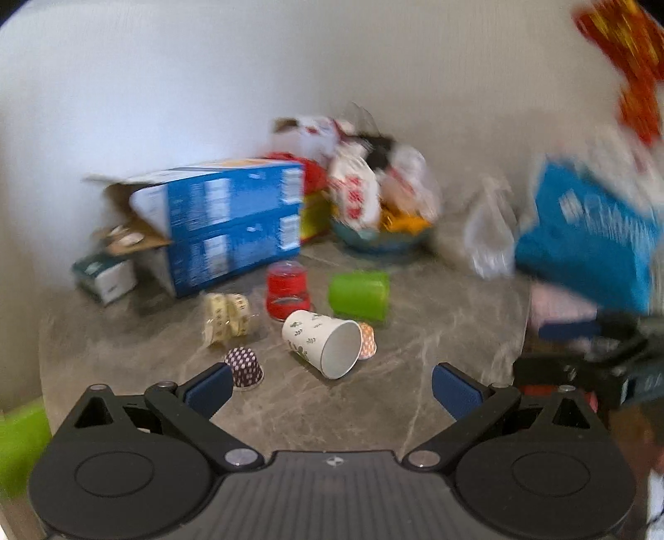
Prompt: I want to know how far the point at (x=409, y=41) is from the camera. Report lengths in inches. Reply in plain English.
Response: Seen from the camera, the point at (x=409, y=41) lies at a depth of 30.8 inches.

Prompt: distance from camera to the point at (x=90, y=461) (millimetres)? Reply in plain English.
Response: The point at (x=90, y=461) has a depth from the camera of 45 millimetres.

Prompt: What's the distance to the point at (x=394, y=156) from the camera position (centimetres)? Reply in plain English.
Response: The z-distance from the camera to the point at (x=394, y=156) is 62.4 centimetres.

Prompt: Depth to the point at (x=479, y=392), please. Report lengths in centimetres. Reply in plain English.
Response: The z-distance from the camera to the point at (x=479, y=392) is 9.6 centimetres.

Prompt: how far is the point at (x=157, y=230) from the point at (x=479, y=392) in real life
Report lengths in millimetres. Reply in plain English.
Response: The point at (x=479, y=392) and the point at (x=157, y=230) are 495 millimetres apart.

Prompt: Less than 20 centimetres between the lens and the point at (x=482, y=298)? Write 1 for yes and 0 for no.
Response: 0

